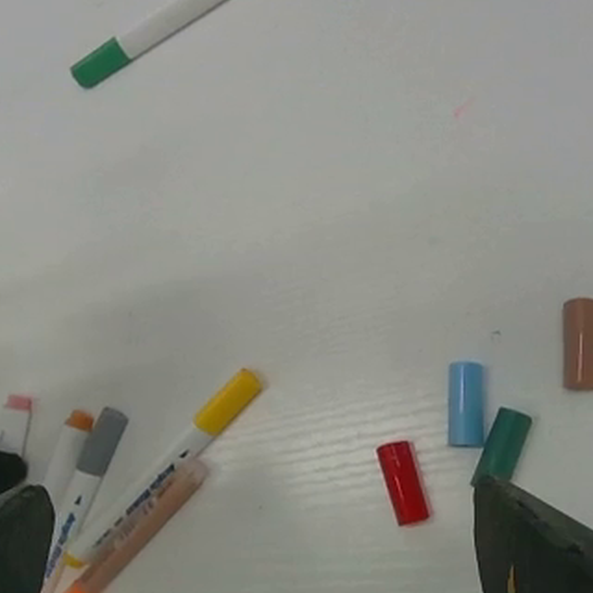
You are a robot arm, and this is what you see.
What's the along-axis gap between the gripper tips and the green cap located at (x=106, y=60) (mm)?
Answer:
About 275 millimetres.
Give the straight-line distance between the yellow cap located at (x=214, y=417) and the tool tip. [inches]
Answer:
About 6 inches.
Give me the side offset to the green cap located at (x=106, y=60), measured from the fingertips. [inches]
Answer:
Left: 3 inches.
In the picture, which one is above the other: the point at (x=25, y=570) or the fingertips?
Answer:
The fingertips.
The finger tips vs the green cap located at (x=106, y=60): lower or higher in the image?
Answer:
Lower.
